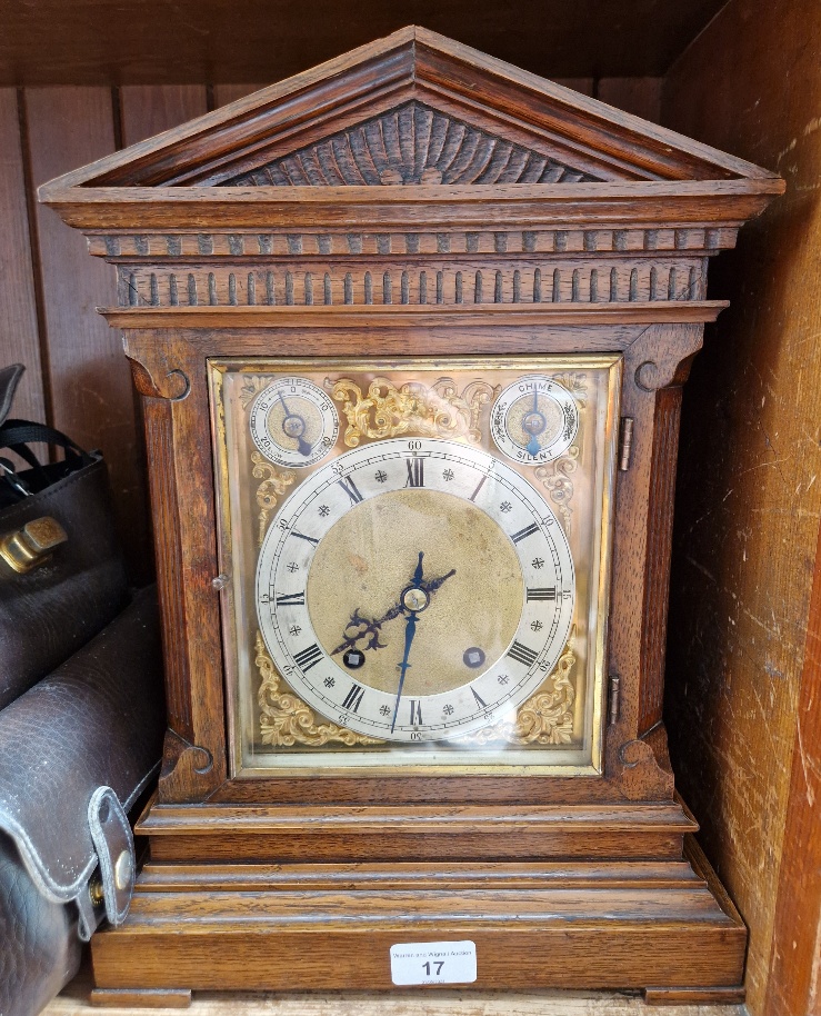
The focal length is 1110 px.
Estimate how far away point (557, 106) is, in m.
0.462
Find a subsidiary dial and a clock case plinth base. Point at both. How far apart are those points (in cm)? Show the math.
Subsidiary dial: at (293, 422), depth ~ 50.3 cm
Clock case plinth base: at (421, 899), depth ~ 51.1 cm
Gap across the image ~ 22.7 cm
Depth gap = 51.1 - 50.3 = 0.8 cm
Distance = sqrt(gap across the image**2 + depth gap**2) = sqrt(22.7**2 + 0.8**2) = 22.7 cm
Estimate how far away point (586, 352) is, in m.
0.491
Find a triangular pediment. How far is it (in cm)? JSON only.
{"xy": [410, 133], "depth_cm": 47.5}
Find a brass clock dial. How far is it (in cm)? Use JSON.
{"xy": [416, 590], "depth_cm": 51.5}
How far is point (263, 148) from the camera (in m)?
0.471
